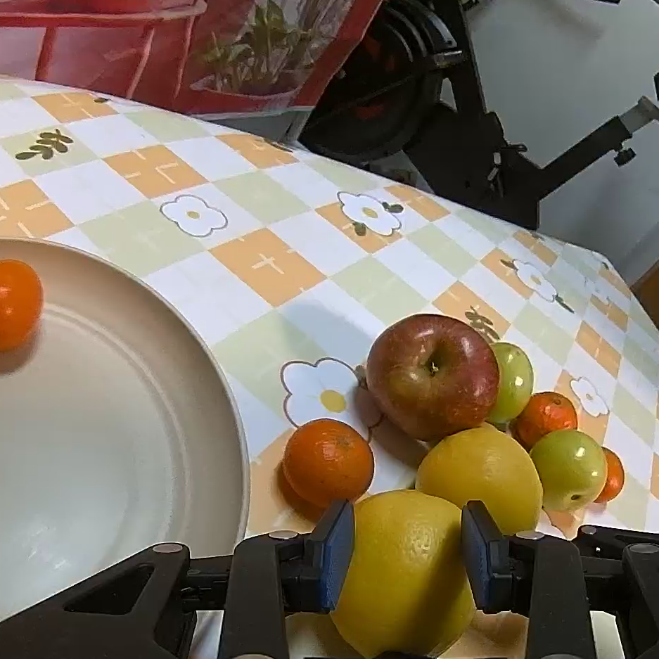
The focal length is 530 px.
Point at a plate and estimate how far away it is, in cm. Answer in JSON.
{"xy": [32, 467], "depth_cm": 15.7}
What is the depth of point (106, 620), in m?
0.065
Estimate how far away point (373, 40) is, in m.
1.146
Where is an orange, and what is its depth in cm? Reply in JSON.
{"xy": [4, 292], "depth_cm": 15.7}
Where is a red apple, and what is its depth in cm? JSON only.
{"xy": [430, 368], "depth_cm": 24.6}
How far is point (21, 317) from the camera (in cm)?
16.5
